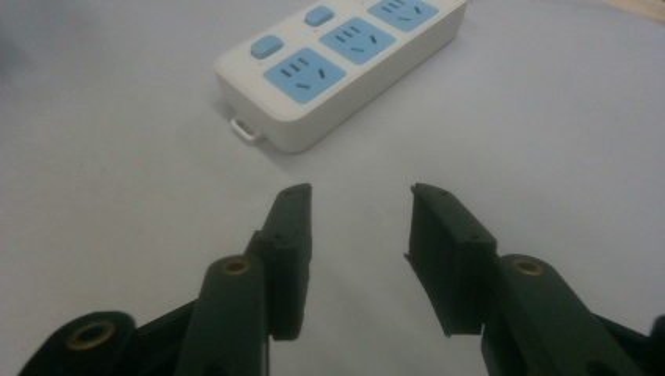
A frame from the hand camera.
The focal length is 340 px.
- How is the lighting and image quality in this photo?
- The lighting is dim and the image looks a little soft and hazy.
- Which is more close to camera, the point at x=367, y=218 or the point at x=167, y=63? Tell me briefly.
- That would be the point at x=367, y=218.
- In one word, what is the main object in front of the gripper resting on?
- Table
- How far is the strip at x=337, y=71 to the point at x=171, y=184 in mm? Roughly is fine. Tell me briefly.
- The distance is about 110 mm.
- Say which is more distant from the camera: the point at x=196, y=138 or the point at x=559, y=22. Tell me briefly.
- That's the point at x=559, y=22.
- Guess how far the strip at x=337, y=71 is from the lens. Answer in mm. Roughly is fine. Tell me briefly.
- The strip at x=337, y=71 sits about 187 mm away.
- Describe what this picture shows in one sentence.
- A white power strip with blue sockets and switches lies on a pale surface, with the two dark jaws of an open gripper in the foreground.
